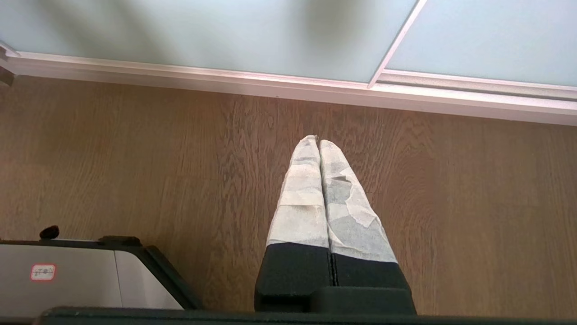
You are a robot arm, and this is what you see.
Does the gap between the lens and the spot at (x=115, y=72) exceed 500 mm? Answer yes or no. Yes
Range to the spot at (x=553, y=284)? 674 mm
From the camera's point of view, which is nearer: the spot at (x=103, y=132) or the spot at (x=296, y=62)? The spot at (x=296, y=62)
Say the depth of the spot at (x=551, y=31). 449 mm
Is the spot at (x=217, y=301) in excess of 1000 mm from the lens? Answer yes or no. No
Depth of the spot at (x=102, y=140) from the viewer? 689 mm
